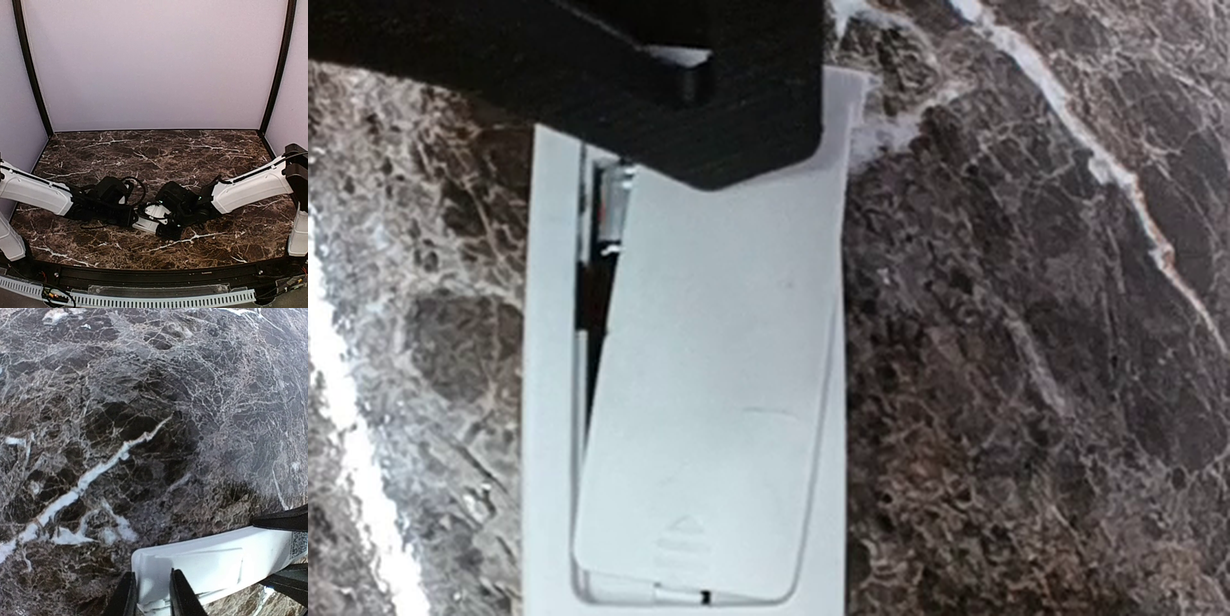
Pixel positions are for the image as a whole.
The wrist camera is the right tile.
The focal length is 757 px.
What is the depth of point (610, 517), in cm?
7.9
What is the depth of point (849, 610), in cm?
9.9
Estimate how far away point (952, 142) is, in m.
0.105
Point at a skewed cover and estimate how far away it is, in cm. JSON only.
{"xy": [703, 385], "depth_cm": 8.0}
